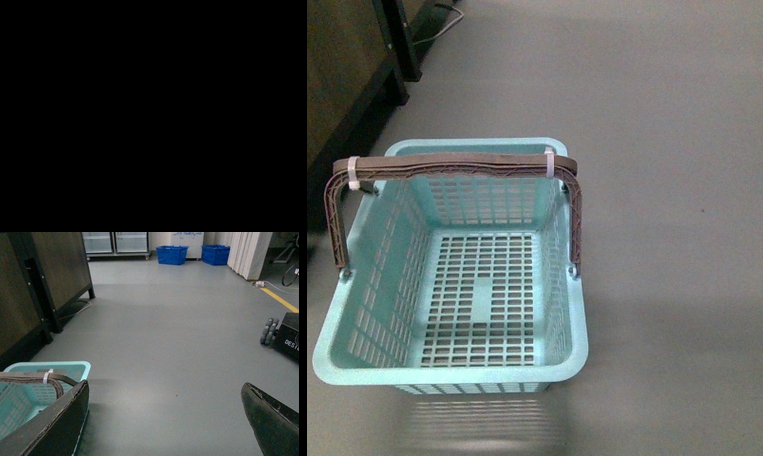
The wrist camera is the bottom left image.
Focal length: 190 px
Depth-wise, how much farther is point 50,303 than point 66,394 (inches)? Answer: 40.6
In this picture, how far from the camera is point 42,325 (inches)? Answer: 41.9
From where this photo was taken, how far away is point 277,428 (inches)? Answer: 3.0
